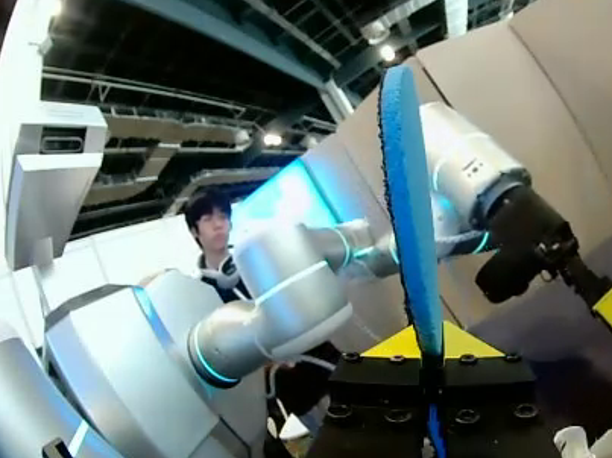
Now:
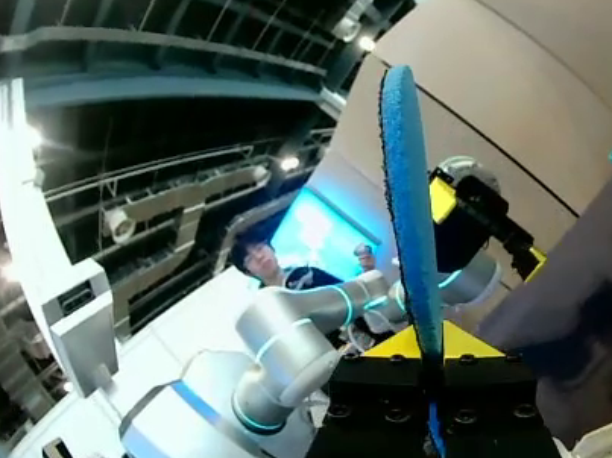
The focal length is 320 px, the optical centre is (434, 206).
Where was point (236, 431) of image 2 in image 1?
[189, 370]
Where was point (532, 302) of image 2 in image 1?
[512, 330]
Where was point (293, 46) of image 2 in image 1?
[320, 29]
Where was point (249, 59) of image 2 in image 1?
[276, 25]
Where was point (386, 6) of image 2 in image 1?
[419, 25]
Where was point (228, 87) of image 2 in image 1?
[248, 41]
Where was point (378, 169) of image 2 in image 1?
[377, 168]
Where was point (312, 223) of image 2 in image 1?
[291, 198]
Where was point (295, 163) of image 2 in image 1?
[277, 141]
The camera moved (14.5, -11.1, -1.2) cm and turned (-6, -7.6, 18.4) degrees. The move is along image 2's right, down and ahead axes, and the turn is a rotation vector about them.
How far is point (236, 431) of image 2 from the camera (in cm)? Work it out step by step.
Same point in image 1: (189, 370)
Lens distortion: too large to triangulate
Estimated depth ≈ 39.7 cm
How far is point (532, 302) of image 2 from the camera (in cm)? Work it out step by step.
Same point in image 1: (512, 330)
Lens distortion: too large to triangulate
Estimated depth ≈ 85.0 cm
